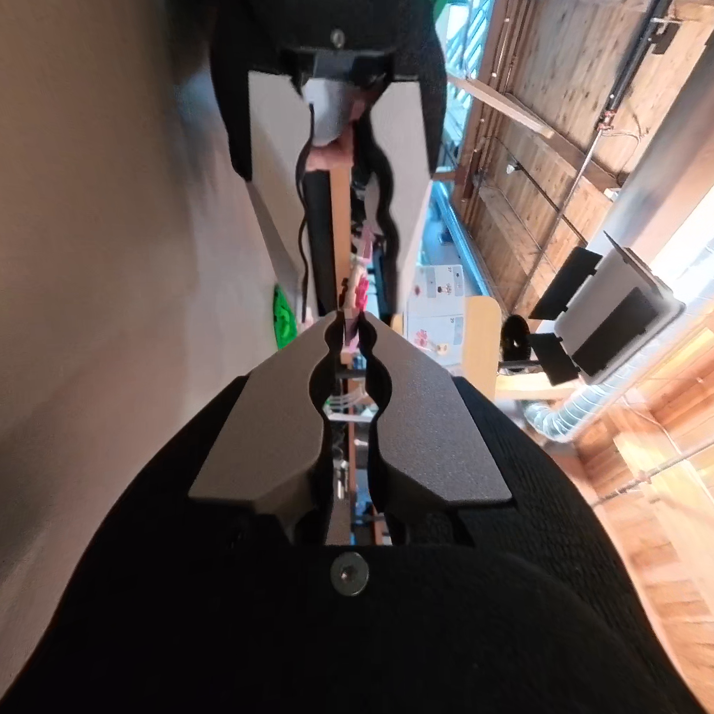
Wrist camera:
<question>does the point at <487, 360> exceed 130 centimetres in distance from the camera
Reply YES or NO.</question>
<answer>NO.</answer>
<question>Is the point at <45, 571> more remote from the camera than the point at <650, 10>? Reply YES or NO.</question>
<answer>NO.</answer>
<question>What's the distance to the point at <689, 118> from the camera position? Round it. Reply in plain English.</question>
<answer>The camera depth at the point at <689, 118> is 162 centimetres.</answer>
<question>In three-dimensional space, how far apart are the point at <487, 360> and the point at <650, 10>? Round it. Reply in plain English.</question>
<answer>The 3D distance between the point at <487, 360> and the point at <650, 10> comes to 355 centimetres.</answer>
<question>Which is more close to camera, the point at <149, 569> or the point at <704, 30>? Reply in plain English.</question>
<answer>Of the point at <704, 30> and the point at <149, 569>, the one nearer the lens is the point at <149, 569>.</answer>
<question>What distance separates the point at <287, 145> from the camera? Round it. Reply in plain English.</question>
<answer>The point at <287, 145> is at a depth of 13 centimetres.</answer>
<question>How far off is the point at <45, 571> from the point at <149, 569>? Round it. Reply in plain English.</question>
<answer>The direct distance between the point at <149, 569> and the point at <45, 571> works out to 5 centimetres.</answer>
